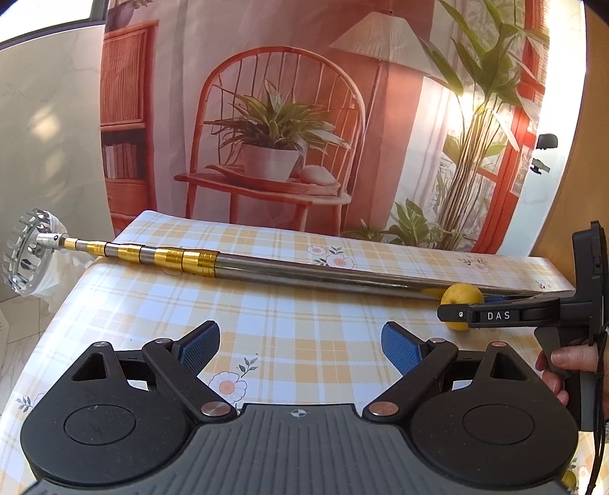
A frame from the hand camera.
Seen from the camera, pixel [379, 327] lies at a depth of 0.289 metres.
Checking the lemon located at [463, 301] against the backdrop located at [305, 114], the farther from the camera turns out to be the backdrop.
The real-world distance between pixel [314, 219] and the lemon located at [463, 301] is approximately 0.511 metres.
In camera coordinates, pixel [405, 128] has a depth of 0.594 metres.
